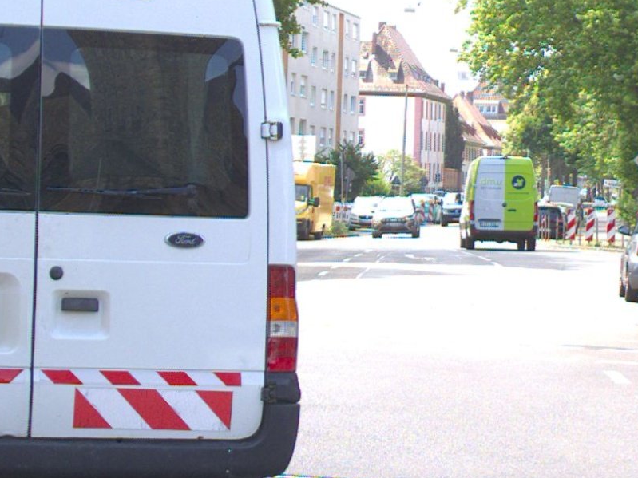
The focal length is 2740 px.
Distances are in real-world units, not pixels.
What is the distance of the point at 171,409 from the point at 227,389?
0.68 feet

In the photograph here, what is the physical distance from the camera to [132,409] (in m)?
9.20

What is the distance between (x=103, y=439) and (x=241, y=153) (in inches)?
49.5

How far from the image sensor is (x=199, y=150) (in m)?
11.7

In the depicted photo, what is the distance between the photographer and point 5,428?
9.16 m

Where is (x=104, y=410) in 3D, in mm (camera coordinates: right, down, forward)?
(-718, 572, 9219)

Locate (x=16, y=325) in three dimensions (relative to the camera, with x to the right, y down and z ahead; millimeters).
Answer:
(-1006, 287, 9147)

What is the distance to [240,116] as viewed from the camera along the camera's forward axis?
9.98 meters

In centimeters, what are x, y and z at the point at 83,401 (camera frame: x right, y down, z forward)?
(-79, 54, 920)

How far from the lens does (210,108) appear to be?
31.7ft

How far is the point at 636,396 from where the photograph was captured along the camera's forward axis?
18776mm

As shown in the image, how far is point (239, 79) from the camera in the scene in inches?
402

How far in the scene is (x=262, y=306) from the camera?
9337 mm

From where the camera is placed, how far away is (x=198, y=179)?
11896mm
